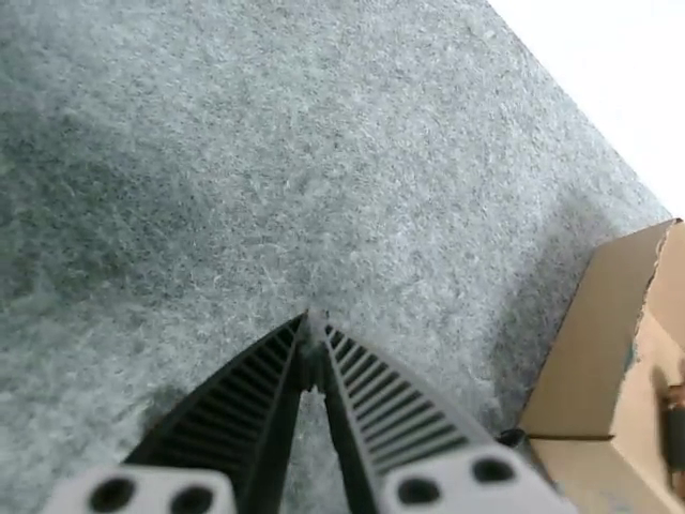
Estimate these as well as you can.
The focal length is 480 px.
Who is nearer to the camera, the spot at pixel column 663, row 293 or the box at column 600, row 374? the box at column 600, row 374
When you look at this picture and think about how far things are from the camera, which would you say is nearer, the spot at pixel column 332, row 179 or the spot at pixel column 517, row 233? the spot at pixel column 332, row 179
Estimate the distance between the camera and the spot at pixel column 193, row 451. 3.2 in
Hey, which is nearer the camera, the spot at pixel column 486, row 19 or the spot at pixel column 367, row 458? the spot at pixel column 367, row 458
Is the spot at pixel column 162, row 487 less than 1 in away from where the picture was taken? no
I'd like to know the distance between the box at column 600, row 374 and the spot at pixel column 486, row 19. 9.7 in
What distance is there between the spot at pixel column 162, row 487 and the spot at pixel column 663, row 293? 13.0 in
If you measured straight from the spot at pixel column 193, row 451 to the spot at pixel column 517, row 233 with a ruler, what would you get? 9.4 in
